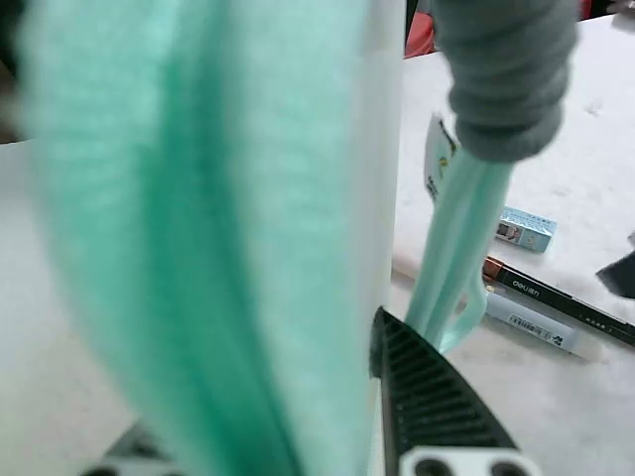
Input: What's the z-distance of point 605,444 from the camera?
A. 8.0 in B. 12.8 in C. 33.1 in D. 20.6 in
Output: A.
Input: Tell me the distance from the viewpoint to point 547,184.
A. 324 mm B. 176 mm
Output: A.
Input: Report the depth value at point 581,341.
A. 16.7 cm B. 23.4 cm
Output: B.
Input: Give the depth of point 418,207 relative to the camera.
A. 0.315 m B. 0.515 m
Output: A.
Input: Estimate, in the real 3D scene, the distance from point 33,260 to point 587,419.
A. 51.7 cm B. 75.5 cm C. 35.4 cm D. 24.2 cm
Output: C.
